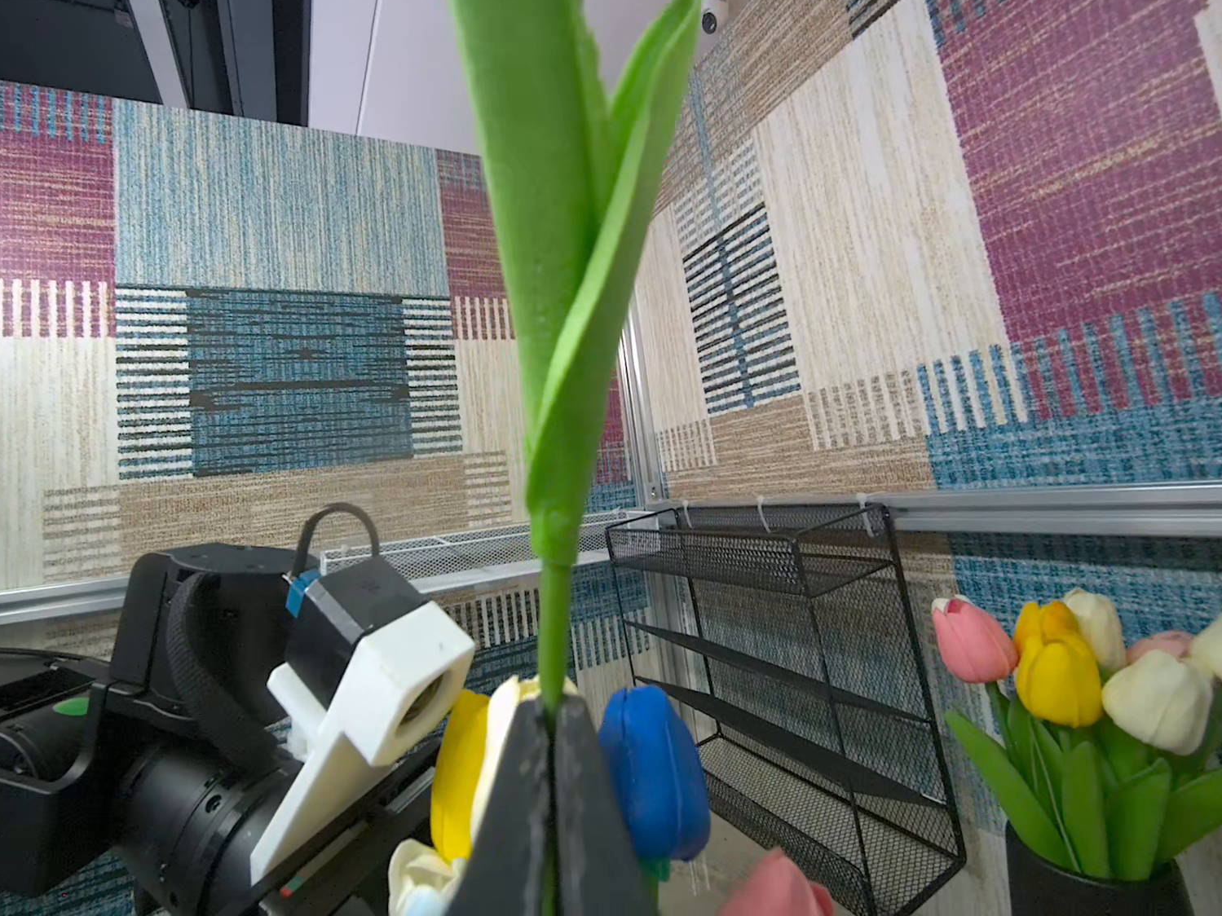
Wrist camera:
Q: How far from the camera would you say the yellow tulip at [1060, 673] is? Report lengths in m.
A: approx. 0.28 meters
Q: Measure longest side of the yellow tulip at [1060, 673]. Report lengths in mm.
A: approx. 68 millimeters
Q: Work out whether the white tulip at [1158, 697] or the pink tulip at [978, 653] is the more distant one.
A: the pink tulip
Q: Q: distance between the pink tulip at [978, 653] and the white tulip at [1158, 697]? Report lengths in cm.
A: approx. 7 centimeters
